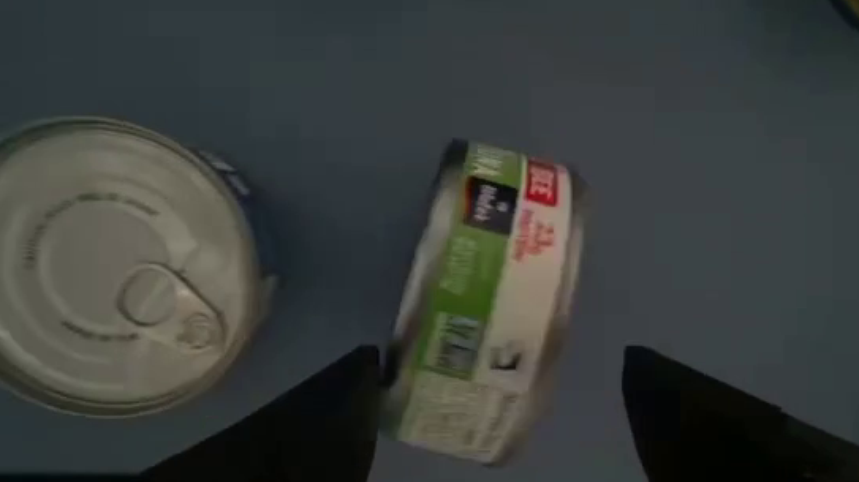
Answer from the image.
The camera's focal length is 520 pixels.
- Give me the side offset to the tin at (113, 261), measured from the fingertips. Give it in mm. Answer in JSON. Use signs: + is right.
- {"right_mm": -106}
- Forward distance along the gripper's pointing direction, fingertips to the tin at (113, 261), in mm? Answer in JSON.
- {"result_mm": 38}
